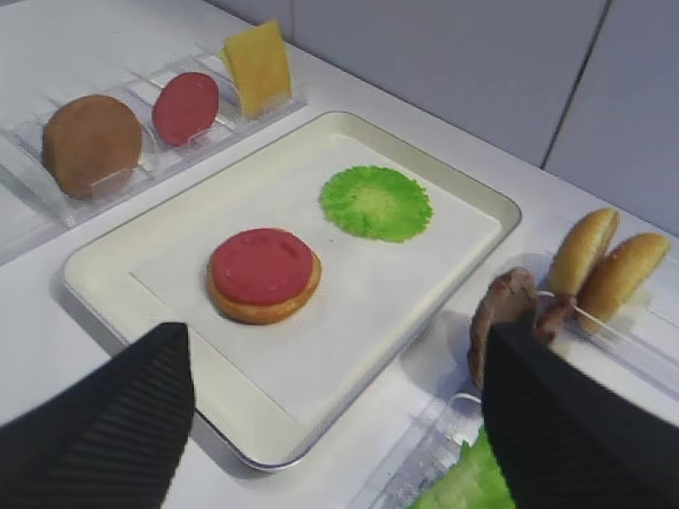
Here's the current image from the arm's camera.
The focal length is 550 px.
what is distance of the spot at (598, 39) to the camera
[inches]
roughly 21.0 inches
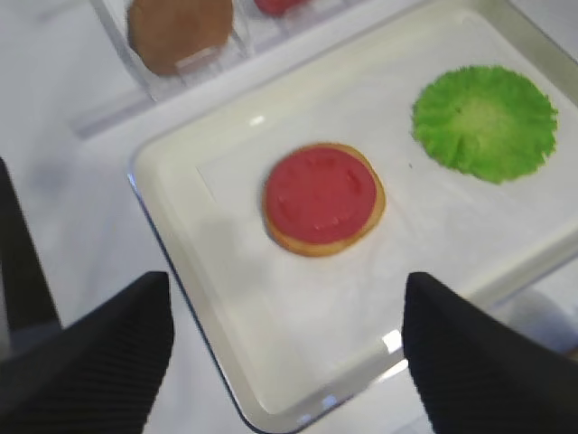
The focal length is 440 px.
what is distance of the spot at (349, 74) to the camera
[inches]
roughly 16.0 inches
